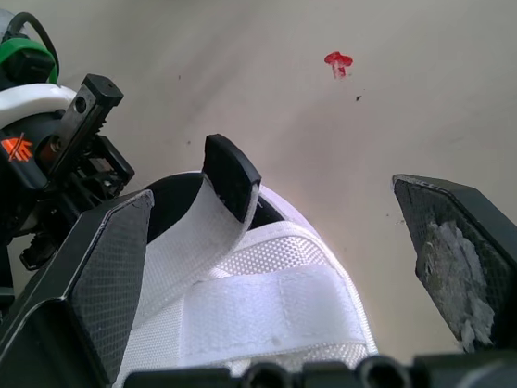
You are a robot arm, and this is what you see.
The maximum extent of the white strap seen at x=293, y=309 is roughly 6cm.
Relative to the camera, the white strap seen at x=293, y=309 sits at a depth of 11cm.
